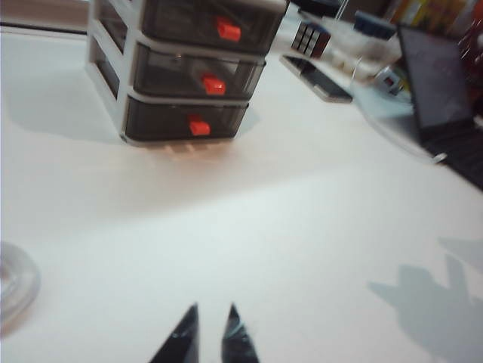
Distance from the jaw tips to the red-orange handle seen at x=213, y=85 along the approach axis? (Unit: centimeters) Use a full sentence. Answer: In the gripper's forward direction, the gap from the tips to the red-orange handle seen at x=213, y=85 measures 25.2 centimeters.
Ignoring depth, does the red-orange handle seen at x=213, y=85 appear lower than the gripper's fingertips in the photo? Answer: No.
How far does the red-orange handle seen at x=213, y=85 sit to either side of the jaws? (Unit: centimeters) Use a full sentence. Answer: The left/right gap between the gripper fingers and the red-orange handle seen at x=213, y=85 measures 2.4 centimeters left.
